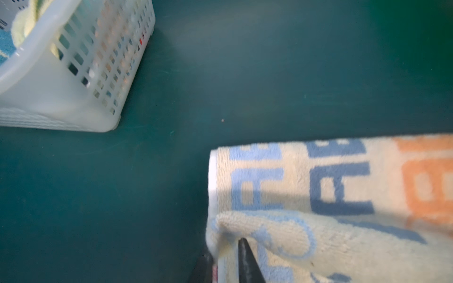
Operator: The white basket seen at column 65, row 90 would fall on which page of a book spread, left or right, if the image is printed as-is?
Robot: left
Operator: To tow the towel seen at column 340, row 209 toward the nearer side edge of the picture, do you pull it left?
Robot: no
